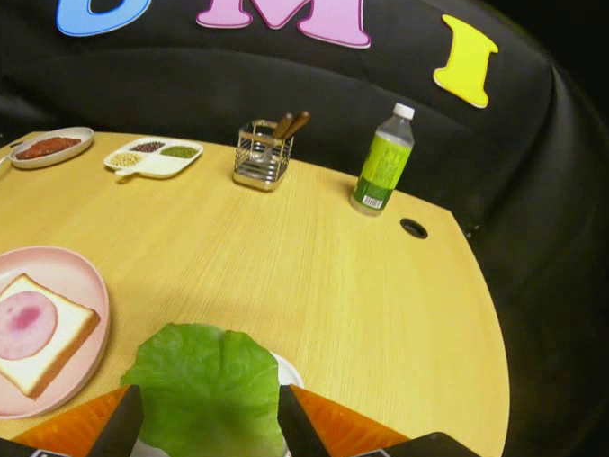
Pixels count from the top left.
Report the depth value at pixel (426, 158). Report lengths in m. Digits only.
0.673

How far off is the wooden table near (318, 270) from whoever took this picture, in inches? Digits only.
13.7

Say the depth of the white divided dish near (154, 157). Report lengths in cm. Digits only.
46.8

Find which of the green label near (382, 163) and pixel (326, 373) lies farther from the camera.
green label near (382, 163)

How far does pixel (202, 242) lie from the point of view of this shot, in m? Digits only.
0.336

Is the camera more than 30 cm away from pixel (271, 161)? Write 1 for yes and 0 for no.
1

